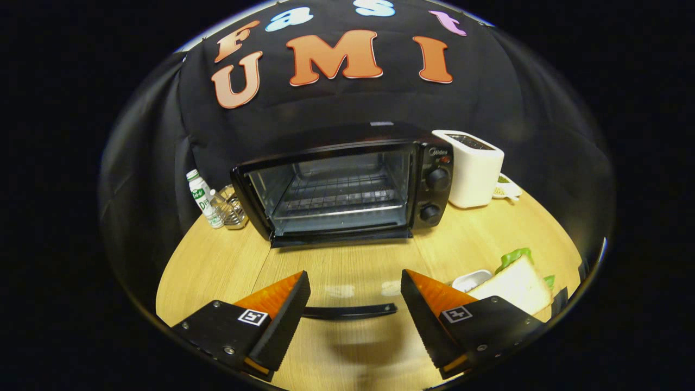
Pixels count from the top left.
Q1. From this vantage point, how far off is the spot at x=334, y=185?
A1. 42.3 centimetres

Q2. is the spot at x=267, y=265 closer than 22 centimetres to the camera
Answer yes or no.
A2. no

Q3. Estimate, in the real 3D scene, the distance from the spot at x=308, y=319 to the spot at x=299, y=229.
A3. 18.7 centimetres

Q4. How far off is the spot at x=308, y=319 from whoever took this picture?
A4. 19.4 centimetres

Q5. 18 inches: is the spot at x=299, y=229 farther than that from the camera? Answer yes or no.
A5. no

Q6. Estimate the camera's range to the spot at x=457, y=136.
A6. 38.2 centimetres

